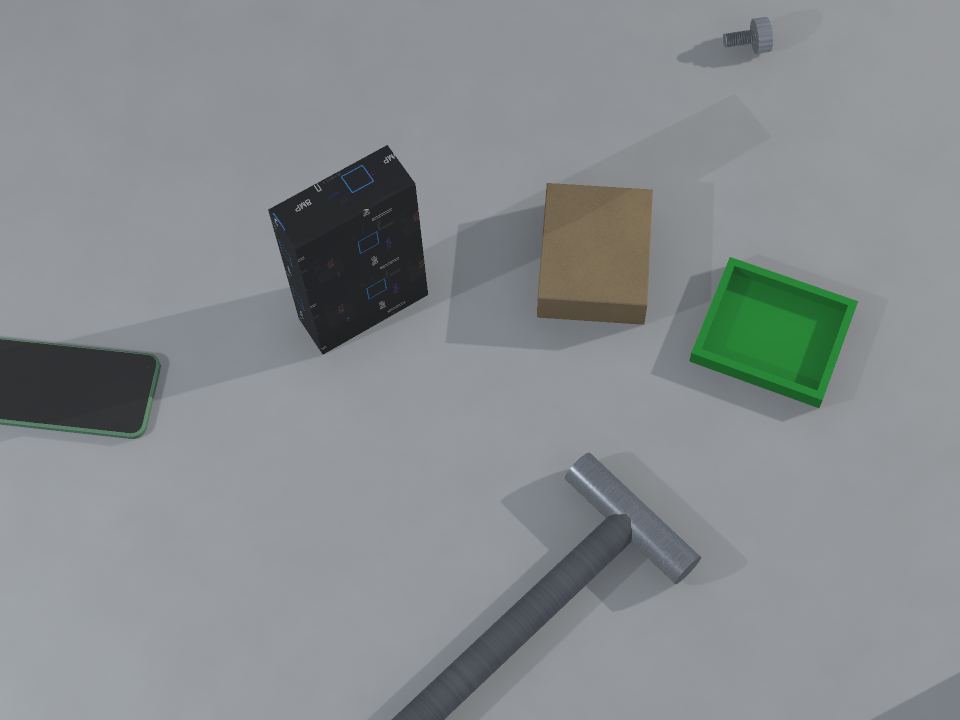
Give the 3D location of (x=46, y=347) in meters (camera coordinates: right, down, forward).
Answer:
(-0.331, -0.010, 1.222)

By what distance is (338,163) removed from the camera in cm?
129.5

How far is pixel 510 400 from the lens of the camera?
1203 mm

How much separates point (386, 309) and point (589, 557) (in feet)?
0.82

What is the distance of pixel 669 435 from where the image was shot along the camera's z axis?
3.897ft

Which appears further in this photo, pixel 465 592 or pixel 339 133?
pixel 339 133

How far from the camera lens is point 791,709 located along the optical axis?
1.10 meters

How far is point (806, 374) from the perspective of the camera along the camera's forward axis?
1203 millimetres

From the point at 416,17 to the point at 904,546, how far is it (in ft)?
1.94

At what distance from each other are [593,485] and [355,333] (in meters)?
0.22

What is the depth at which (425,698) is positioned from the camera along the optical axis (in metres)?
1.08

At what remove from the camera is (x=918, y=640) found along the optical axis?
1118 millimetres

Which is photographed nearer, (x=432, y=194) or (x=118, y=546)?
(x=118, y=546)

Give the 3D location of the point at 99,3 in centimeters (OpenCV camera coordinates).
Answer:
(-32.6, -30.5, 137.0)

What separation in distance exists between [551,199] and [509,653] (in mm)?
355

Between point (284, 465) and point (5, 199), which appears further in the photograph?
point (5, 199)

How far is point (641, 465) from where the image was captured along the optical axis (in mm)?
1178
